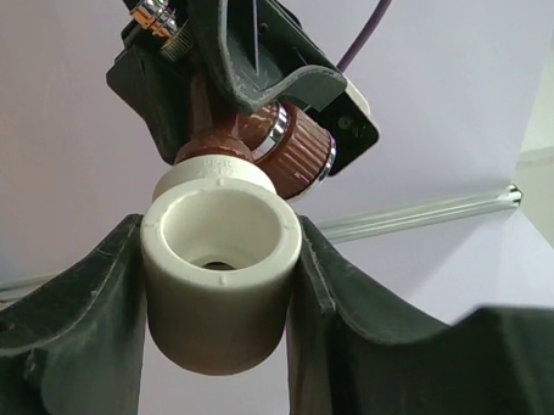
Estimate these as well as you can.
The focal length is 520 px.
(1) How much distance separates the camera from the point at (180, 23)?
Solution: 8.3 in.
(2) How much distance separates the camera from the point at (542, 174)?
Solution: 52.8 in.
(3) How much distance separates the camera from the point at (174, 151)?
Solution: 7.0 in.
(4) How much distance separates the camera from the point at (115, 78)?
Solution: 8.7 in.
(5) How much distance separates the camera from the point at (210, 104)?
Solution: 7.3 in.
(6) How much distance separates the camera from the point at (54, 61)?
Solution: 25.7 in.
